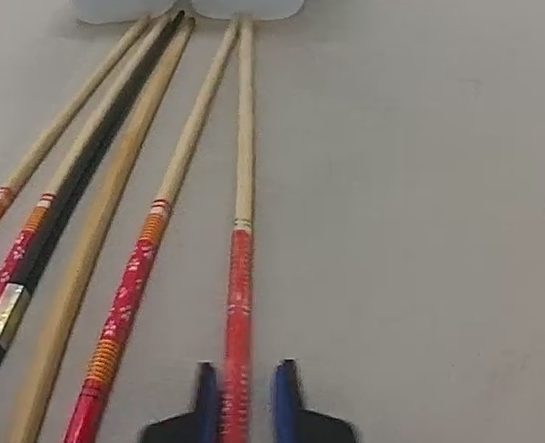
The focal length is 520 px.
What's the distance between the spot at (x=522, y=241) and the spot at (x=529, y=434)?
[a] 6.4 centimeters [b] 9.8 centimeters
[a] 6.4 centimeters
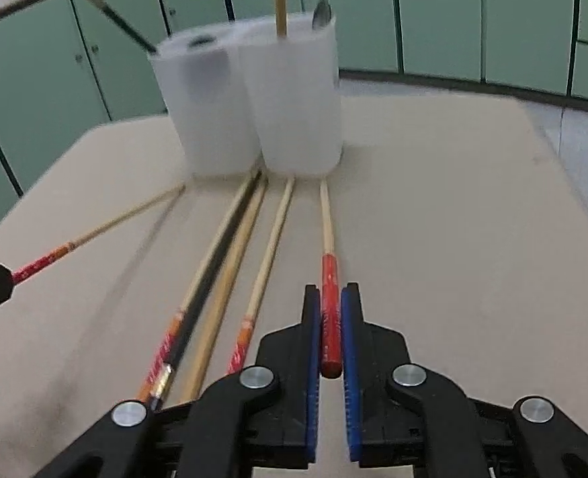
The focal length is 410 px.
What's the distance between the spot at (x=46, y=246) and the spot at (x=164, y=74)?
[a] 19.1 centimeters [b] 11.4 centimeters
[a] 19.1 centimeters
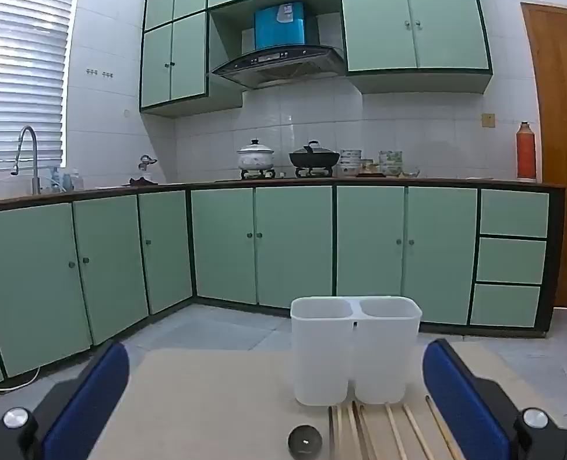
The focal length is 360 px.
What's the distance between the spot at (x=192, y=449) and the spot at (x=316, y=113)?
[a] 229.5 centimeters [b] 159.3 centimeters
[a] 229.5 centimeters
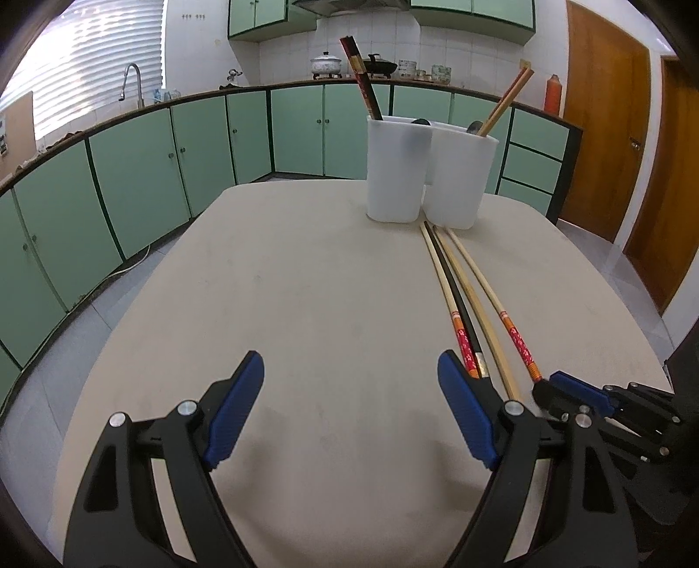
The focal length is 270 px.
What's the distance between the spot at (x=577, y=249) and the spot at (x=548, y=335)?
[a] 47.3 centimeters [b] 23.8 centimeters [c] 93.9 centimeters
[b] 23.8 centimeters
